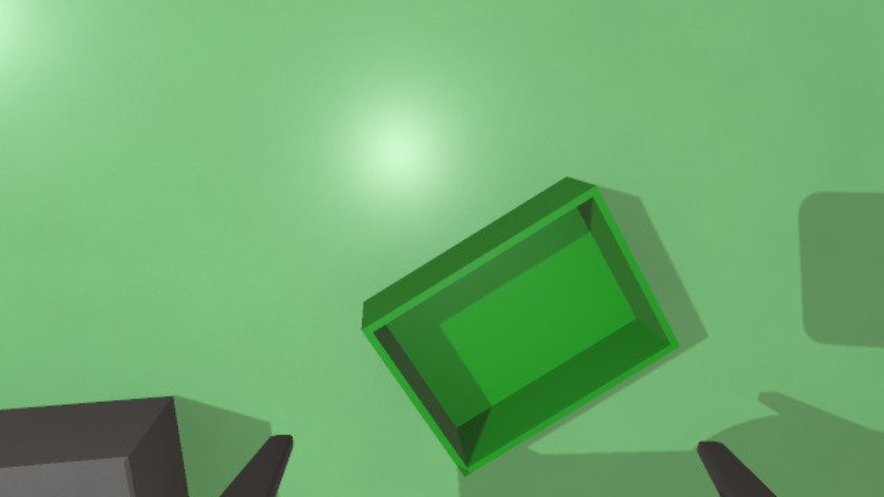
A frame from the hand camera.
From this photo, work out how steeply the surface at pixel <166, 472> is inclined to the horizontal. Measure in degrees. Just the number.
90
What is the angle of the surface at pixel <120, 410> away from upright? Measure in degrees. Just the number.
0
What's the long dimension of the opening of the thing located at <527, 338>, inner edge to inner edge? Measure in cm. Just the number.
7
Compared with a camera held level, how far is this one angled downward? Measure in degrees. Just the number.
75
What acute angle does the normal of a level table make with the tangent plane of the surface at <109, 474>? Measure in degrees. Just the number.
90
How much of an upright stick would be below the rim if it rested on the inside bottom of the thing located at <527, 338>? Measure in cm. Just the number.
2
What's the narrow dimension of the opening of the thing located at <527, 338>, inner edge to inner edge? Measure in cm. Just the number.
5
